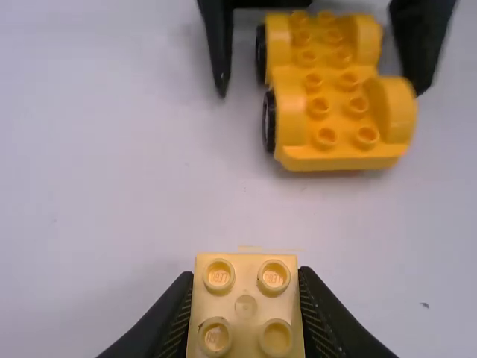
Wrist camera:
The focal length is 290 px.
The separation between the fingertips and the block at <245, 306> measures 13 millimeters.
